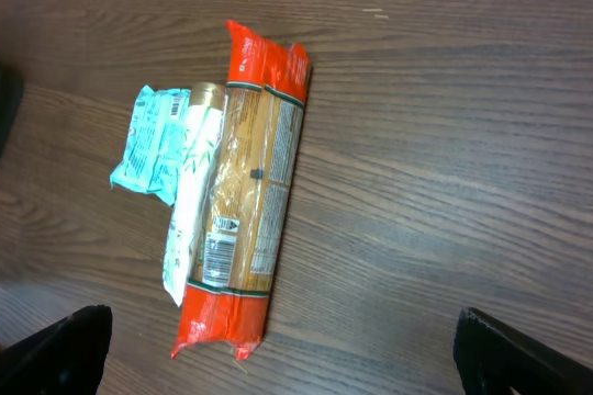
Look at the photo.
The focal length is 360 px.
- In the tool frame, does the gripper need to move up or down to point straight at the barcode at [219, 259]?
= down
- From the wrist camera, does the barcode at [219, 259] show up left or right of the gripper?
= left
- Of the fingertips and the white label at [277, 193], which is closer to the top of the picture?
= the white label at [277, 193]
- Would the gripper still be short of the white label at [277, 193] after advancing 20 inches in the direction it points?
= no
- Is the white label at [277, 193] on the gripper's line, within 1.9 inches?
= no
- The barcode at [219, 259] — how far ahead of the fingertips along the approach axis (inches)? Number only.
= 7.2
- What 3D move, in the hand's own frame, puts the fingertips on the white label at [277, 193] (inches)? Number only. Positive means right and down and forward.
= -0.2, 2.5, 9.0
